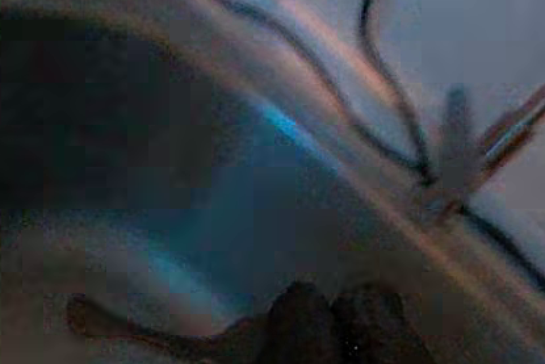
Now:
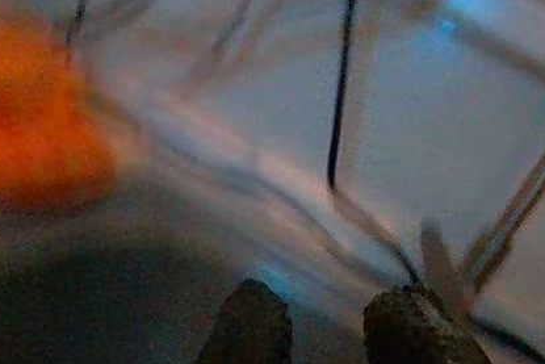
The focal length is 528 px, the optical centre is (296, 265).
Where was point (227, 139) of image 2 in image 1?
out of view
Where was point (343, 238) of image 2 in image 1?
[355, 101]
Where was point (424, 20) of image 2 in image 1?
out of view
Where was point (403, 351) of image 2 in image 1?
on the gripper
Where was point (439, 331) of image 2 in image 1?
on the gripper
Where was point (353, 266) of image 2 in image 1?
[360, 133]
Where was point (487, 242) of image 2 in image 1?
[509, 125]
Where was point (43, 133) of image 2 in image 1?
out of view
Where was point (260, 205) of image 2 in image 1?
[273, 49]
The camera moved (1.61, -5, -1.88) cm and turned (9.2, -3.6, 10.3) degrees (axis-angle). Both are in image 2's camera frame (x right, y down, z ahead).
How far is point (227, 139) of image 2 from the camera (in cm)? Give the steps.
Same point in image 1: out of view, so can't triangulate
Estimated depth ≈ 48.9 cm
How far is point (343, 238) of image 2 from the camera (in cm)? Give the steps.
Same point in image 1: (355, 101)
Lens distortion: small
Corrected for the turn = (355, 101) rotated by (-9.2, 3.6, -10.3) degrees = (364, 179)
Disparity in y = 179 - 238 = -59 px
Pixels from centre = 179 - 265 = -86 px
Depth = (focal length · move down - pixels from centre · move ahead) / disparity = (528 · (-5) - (-86) · (-1.88)) / (-59) = (-2640 - 161.68) / (-59) = -2801.68 / (-59) = 47.5 cm
